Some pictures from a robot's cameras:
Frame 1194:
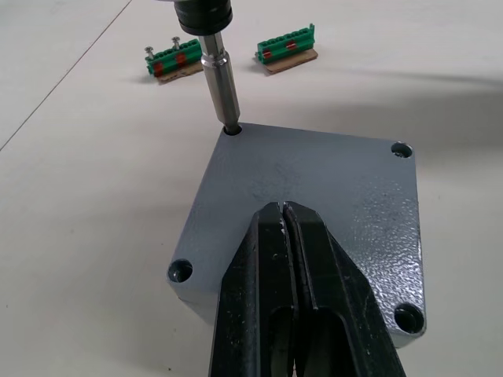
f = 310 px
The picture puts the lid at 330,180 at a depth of 4.3 inches.
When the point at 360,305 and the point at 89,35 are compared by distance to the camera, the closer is the point at 360,305.
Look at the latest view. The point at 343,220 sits 4.0 inches from the camera.
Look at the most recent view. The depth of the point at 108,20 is 10.7 inches.
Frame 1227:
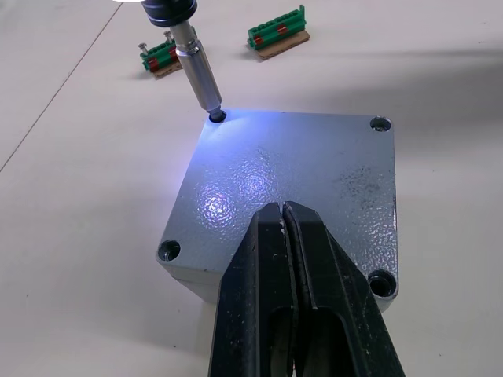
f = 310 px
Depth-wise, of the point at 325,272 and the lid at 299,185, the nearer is the point at 325,272.
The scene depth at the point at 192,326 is 5.2 inches.
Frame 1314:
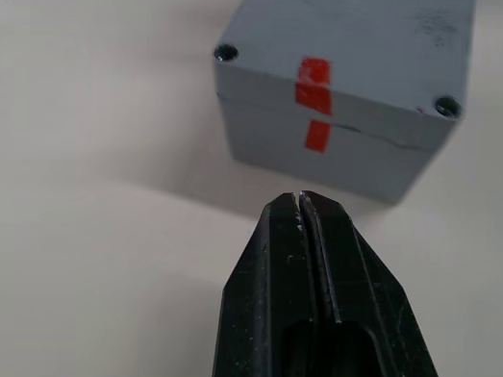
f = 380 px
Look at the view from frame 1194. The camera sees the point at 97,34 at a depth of 10.3 inches.
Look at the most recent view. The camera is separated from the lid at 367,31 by 4.5 inches.
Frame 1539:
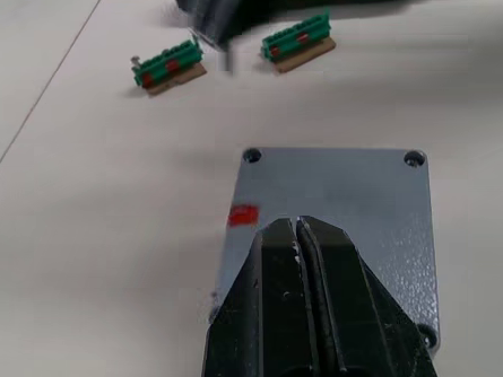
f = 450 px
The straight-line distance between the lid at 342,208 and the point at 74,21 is 11.1 inches.
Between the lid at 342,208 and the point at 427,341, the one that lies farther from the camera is the lid at 342,208.
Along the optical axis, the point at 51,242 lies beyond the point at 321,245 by 5.9 inches.
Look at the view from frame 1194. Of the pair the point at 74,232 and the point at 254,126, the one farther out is the point at 74,232.
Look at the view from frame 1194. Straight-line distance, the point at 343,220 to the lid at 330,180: 0.6 inches.
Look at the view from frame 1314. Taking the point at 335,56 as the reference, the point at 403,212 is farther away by 1.1 inches.
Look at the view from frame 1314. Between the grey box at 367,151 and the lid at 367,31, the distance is 1.5 inches.
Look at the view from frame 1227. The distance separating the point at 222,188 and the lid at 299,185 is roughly 1.1 inches.
